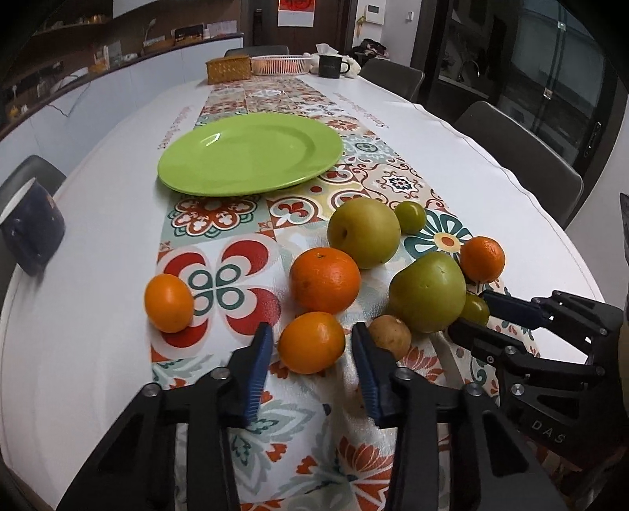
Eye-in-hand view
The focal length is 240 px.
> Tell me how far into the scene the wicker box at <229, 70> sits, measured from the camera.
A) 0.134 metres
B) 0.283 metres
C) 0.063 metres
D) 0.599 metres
D
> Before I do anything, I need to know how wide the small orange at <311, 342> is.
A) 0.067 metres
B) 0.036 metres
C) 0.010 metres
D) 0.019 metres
B
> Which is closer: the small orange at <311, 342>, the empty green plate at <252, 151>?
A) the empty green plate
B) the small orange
B
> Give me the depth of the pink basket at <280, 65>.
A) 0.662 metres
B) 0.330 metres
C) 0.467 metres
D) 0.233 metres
A
